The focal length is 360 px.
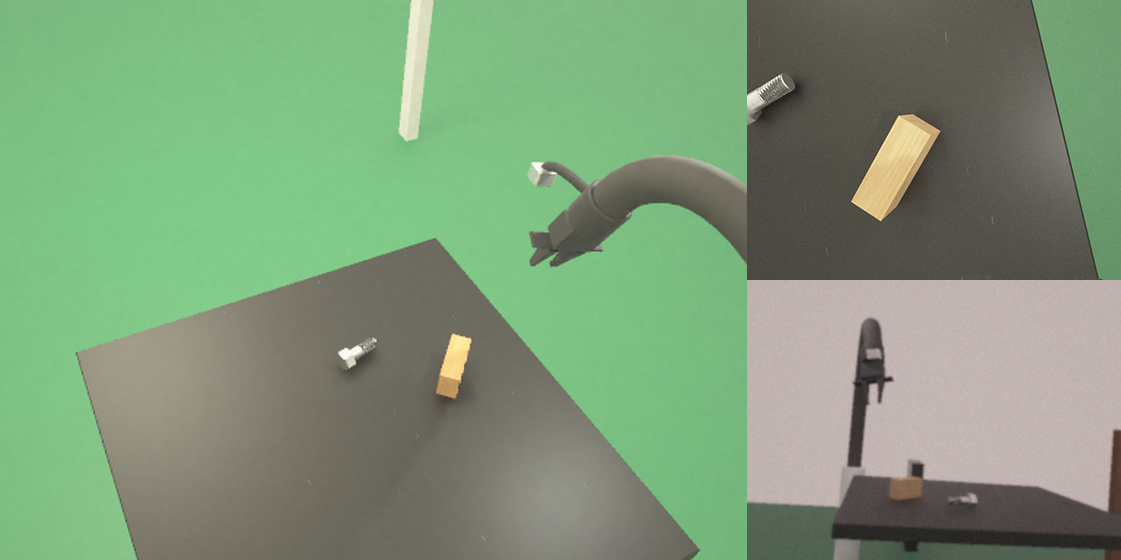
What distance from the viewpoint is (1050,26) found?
47.43 inches

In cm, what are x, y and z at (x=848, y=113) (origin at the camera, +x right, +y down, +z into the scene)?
(-8.8, -2.8, 37.1)

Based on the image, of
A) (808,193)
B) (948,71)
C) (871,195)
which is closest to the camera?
(871,195)

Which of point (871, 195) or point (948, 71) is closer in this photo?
point (871, 195)

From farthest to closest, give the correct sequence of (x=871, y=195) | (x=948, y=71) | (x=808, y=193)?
(x=808, y=193), (x=948, y=71), (x=871, y=195)

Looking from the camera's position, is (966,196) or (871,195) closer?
(871,195)

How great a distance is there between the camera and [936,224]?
1.195 ft

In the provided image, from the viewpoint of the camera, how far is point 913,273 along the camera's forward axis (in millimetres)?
374

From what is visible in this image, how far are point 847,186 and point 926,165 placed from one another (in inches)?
3.55

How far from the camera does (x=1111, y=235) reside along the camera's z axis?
4.040 feet

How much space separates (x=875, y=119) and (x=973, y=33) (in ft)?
0.423

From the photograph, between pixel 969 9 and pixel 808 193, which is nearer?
pixel 969 9

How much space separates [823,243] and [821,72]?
0.186m

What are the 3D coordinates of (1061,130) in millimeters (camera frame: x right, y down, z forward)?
(118, -9, 332)

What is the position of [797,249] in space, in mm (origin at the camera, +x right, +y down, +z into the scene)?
(-153, 123, 398)

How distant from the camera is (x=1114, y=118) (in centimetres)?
119.3

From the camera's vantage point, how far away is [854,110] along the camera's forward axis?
37.0 centimetres

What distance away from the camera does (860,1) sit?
1.172ft

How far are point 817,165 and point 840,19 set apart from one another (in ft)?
0.509

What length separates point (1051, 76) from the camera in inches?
48.00

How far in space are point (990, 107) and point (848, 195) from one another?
6.92 inches

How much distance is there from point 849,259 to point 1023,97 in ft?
0.820

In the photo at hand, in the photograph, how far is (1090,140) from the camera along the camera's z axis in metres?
1.215
